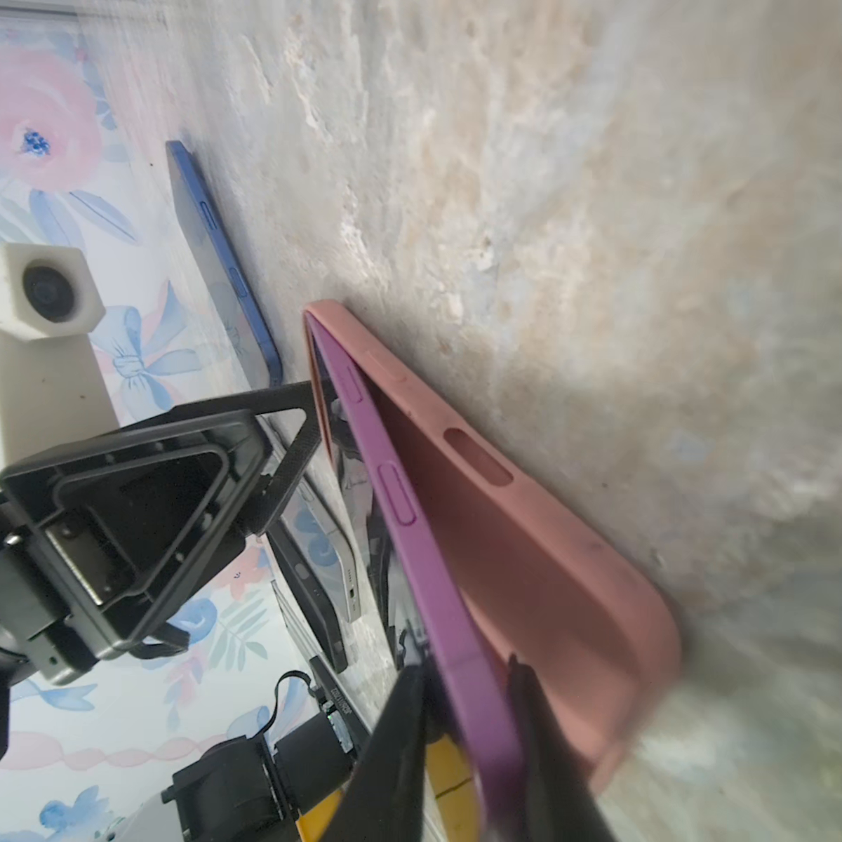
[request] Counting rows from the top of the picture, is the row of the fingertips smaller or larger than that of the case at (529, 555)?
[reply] larger
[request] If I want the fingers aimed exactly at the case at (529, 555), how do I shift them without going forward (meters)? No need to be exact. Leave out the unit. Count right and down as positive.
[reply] (0.01, -0.02)
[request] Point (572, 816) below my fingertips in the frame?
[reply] yes
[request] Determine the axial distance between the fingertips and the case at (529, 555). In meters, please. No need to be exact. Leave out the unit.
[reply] 0.01
